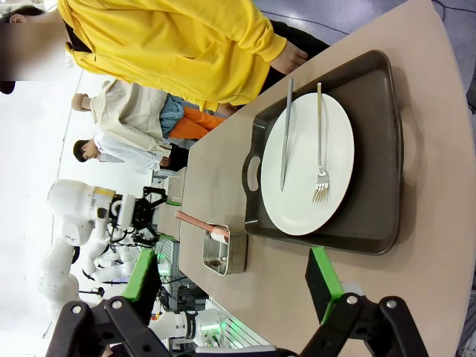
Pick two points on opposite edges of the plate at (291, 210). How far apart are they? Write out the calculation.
Real size ≈ 22.6 cm
Edge pixels: (295, 234), (316, 109)
Size in pixels = √((316 - 295)² + (234 - 109)²) = 127 px
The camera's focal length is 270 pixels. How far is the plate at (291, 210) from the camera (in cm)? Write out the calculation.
Depth = focal length · real size / size in pixels = 270 · 22.6 / 127 = 48.0 cm
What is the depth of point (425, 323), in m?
0.238
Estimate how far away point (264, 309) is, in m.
0.550
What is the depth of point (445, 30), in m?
0.247
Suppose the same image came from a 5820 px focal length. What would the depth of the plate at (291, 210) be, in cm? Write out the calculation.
Depth = focal length · real size / size in pixels = 5820 · 22.6 / 127 = 1035.7 cm
